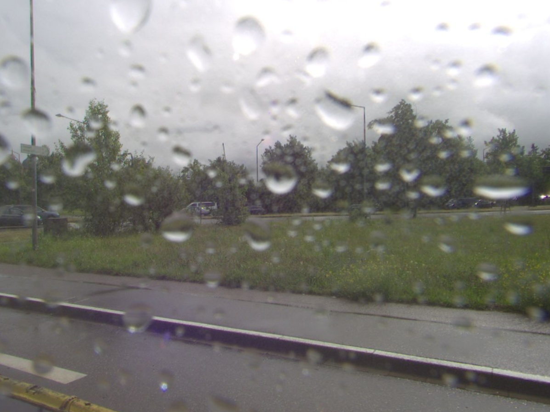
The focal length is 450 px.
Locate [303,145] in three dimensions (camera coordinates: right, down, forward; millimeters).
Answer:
(3820, -7993, 64063)

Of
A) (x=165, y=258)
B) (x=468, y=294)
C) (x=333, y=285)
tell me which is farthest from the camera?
(x=165, y=258)

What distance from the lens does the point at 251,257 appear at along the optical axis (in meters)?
9.94

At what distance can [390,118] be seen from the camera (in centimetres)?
4239

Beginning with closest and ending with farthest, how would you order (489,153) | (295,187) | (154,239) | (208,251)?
(208,251) → (154,239) → (295,187) → (489,153)

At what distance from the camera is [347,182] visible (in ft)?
229

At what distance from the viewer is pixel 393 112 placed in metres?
43.5

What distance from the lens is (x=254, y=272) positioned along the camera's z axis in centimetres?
844

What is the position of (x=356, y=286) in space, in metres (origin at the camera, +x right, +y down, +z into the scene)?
(1.18, 1.14, 6.84)

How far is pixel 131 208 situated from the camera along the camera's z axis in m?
21.0

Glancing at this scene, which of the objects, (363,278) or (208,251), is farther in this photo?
(208,251)

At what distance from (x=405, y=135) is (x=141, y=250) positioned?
32863 millimetres

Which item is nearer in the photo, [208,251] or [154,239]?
[208,251]

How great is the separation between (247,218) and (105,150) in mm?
10294

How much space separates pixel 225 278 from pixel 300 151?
56.8 meters

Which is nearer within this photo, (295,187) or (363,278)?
(363,278)

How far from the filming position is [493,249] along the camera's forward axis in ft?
44.7

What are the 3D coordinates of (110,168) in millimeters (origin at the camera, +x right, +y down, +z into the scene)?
(-7493, -1665, 19902)

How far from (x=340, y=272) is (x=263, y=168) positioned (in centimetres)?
5817

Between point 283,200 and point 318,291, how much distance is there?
6476cm

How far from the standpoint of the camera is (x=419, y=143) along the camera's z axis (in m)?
40.5

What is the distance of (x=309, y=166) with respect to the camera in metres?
68.3

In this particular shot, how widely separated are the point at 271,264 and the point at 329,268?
1.08 meters
